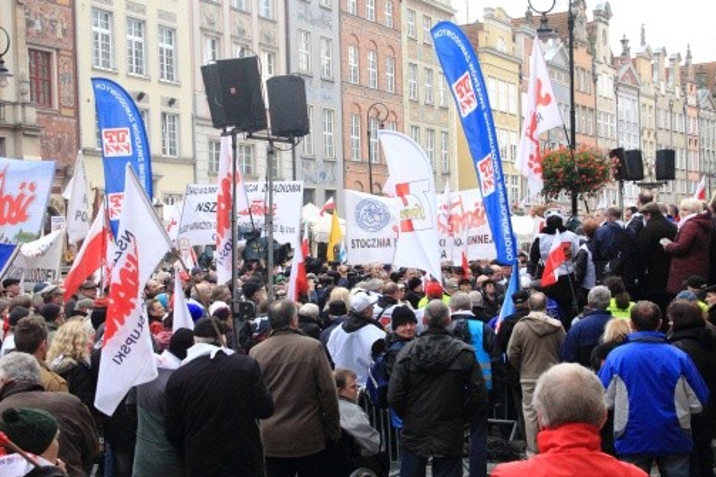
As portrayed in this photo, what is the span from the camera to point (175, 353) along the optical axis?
8077 millimetres

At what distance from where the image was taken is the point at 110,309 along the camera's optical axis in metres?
7.63

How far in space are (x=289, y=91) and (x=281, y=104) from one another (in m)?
0.17

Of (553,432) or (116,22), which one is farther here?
(116,22)

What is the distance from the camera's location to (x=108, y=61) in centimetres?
3987

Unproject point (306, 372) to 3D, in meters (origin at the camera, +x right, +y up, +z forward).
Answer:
(-0.33, -0.85, 7.98)

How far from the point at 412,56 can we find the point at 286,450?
5270 cm

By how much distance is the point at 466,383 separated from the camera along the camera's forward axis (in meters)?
8.12

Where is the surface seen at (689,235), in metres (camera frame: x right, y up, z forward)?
(3.42, 0.03, 13.00)

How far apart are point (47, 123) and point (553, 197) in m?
17.2

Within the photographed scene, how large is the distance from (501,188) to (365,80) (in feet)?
146

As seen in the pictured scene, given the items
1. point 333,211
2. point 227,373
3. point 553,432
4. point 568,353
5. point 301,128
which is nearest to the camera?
point 553,432

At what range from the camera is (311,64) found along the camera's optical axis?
50.7 meters

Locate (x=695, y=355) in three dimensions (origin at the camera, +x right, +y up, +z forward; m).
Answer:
(2.39, -0.83, 8.92)

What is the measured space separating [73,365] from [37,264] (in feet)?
28.2

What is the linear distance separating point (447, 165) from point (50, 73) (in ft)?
93.8

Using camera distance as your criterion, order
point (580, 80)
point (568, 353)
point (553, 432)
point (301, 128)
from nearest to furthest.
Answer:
point (553, 432) < point (568, 353) < point (301, 128) < point (580, 80)

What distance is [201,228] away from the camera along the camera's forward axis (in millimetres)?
17256

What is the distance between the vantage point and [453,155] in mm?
63040

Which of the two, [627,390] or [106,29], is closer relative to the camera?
[627,390]

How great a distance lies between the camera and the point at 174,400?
24.2 ft

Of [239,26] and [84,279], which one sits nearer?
[84,279]

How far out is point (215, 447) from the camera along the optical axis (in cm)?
724
